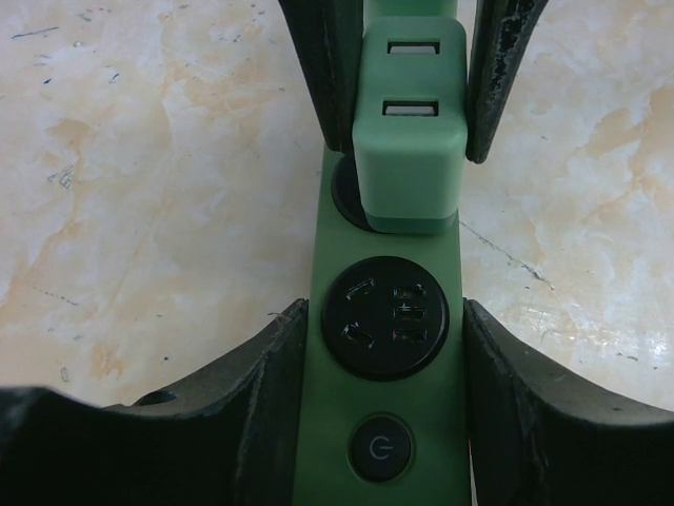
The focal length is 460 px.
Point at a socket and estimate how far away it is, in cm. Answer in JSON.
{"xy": [385, 310], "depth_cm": 12.6}
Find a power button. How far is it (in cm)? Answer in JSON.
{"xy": [379, 445], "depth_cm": 11.4}
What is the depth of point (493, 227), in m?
0.17
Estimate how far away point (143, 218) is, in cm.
18.4
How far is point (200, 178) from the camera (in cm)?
19.0
